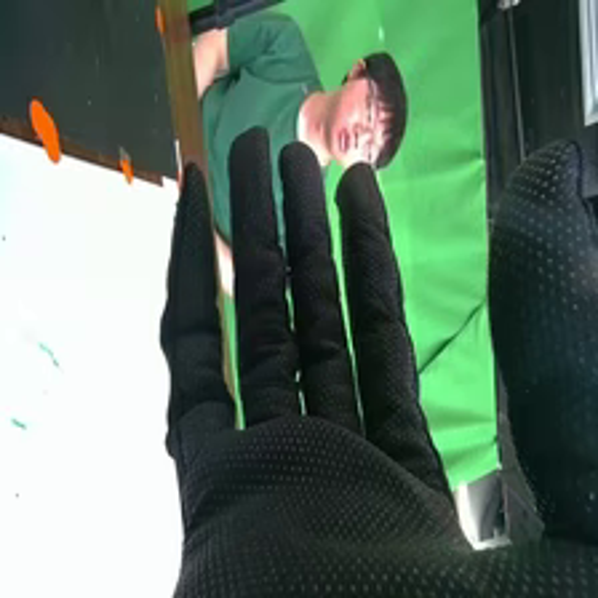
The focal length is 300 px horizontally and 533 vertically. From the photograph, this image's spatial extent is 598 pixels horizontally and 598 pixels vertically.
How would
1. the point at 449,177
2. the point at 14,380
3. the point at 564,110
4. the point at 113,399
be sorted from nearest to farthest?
the point at 14,380 → the point at 113,399 → the point at 449,177 → the point at 564,110

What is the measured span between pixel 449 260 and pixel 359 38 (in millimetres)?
746

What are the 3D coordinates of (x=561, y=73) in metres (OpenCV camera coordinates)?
(1.958, -0.948, 2.254)

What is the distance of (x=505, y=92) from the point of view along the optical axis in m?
2.753

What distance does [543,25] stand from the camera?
91.89 inches

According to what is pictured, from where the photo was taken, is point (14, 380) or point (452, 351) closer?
point (14, 380)

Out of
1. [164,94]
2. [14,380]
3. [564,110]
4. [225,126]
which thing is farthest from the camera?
[564,110]

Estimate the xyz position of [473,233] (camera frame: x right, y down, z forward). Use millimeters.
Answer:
(860, -179, 1500)

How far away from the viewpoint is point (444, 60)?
56.61 inches

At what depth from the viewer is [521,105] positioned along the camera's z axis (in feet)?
8.731

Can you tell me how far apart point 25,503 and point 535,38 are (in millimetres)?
3299

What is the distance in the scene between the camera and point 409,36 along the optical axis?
139.9 centimetres

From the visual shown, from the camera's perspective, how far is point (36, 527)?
0.539ft

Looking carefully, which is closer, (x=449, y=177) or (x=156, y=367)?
(x=156, y=367)

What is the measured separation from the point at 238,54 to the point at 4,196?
0.885 m

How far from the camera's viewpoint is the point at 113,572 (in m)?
0.212

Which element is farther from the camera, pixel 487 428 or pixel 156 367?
pixel 487 428

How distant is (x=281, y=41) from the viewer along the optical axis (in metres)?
0.976

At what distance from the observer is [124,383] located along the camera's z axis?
244 mm

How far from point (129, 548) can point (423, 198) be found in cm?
151.0

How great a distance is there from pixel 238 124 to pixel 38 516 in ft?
2.822

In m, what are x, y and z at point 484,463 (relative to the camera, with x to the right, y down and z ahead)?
(0.933, 0.478, 1.529)

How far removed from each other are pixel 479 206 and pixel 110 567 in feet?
5.533
